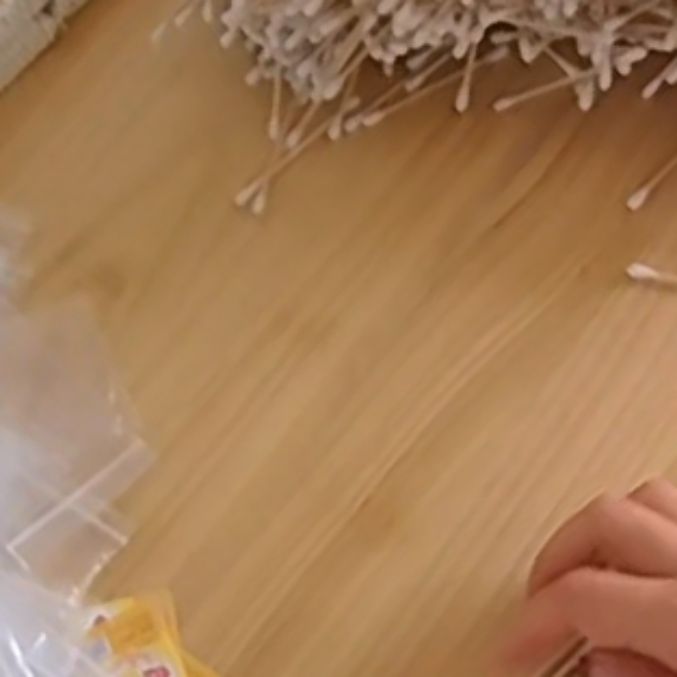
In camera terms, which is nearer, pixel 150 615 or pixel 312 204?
pixel 150 615

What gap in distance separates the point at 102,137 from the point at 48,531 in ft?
0.584

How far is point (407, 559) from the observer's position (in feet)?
1.508

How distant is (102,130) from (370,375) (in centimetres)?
16.8

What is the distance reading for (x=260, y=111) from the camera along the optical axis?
538mm

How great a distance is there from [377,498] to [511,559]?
0.056 meters

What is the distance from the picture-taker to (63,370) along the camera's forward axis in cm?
50.3

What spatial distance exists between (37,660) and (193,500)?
0.084m

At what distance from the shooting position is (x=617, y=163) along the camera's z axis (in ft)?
1.681

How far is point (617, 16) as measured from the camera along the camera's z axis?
1.645 ft

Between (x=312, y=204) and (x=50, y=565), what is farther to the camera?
(x=312, y=204)

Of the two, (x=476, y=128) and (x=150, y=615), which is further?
(x=476, y=128)

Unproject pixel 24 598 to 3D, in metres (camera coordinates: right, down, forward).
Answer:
(-0.118, 0.098, 0.458)

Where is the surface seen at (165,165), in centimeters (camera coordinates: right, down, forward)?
(-7.6, -7.5, 53.3)

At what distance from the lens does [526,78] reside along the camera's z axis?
1.735 feet

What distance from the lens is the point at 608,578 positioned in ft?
1.282

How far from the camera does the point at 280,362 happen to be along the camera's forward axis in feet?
1.635

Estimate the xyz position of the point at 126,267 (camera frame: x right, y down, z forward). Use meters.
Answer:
(-0.090, -0.030, 0.519)

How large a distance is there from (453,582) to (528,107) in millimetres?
206

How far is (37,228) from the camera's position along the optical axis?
528mm

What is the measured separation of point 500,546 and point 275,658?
93mm
